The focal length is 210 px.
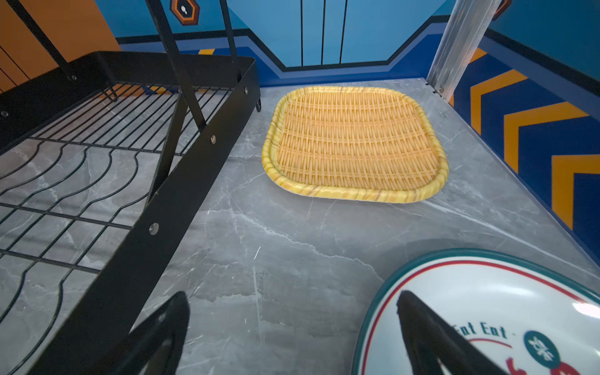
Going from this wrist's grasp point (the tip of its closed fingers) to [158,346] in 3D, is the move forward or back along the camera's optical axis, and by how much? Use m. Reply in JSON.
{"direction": "back", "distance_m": 0.021}

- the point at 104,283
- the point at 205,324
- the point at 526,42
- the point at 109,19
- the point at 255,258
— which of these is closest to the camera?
the point at 104,283

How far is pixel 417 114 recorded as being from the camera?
278mm

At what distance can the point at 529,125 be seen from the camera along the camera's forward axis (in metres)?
0.278

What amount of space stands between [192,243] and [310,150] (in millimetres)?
161

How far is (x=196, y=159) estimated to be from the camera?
0.621 ft

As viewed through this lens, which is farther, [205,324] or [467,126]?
[467,126]

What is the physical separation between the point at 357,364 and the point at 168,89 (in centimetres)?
45.4

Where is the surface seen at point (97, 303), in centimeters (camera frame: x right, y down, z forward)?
(-11.1, 6.4, 11.9)

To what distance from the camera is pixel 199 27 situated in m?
0.359

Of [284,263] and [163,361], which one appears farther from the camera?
[284,263]

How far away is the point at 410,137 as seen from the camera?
25.9 cm

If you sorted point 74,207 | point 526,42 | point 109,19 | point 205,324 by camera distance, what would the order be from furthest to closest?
point 109,19
point 526,42
point 74,207
point 205,324

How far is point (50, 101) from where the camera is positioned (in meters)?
0.312

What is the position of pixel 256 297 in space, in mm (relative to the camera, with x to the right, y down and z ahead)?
(-30, 86, 171)

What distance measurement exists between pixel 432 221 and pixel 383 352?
0.127 meters

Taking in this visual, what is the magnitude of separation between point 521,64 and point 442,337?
0.391 meters

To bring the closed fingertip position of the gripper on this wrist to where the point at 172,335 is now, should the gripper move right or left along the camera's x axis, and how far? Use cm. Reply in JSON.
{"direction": "left", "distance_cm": 4.8}

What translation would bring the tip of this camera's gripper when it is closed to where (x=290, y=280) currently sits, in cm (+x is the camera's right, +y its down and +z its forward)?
(-0.4, 2.6, 8.3)

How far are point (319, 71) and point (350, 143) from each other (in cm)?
21.3

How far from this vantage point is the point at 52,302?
17.5cm

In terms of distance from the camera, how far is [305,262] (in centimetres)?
18.7

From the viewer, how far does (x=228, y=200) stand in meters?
0.232

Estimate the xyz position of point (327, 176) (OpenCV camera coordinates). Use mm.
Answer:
(37, -7, 228)

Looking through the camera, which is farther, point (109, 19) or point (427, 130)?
point (109, 19)

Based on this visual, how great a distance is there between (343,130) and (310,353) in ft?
0.778

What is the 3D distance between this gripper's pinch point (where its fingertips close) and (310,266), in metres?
0.092
